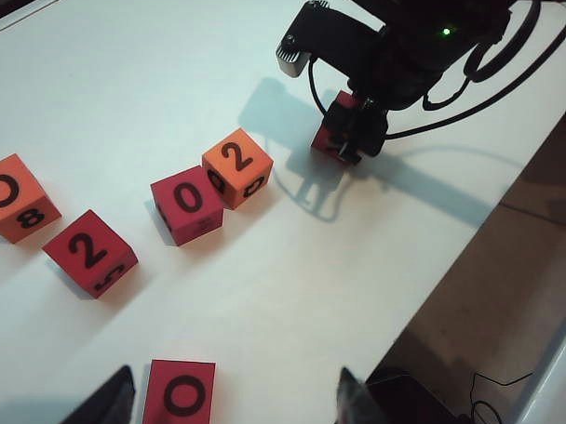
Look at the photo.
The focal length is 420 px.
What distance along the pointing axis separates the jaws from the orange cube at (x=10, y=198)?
259 millimetres
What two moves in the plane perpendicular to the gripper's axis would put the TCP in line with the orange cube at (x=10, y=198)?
221 millimetres to the left, then 86 millimetres down
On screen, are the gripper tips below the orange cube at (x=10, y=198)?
yes
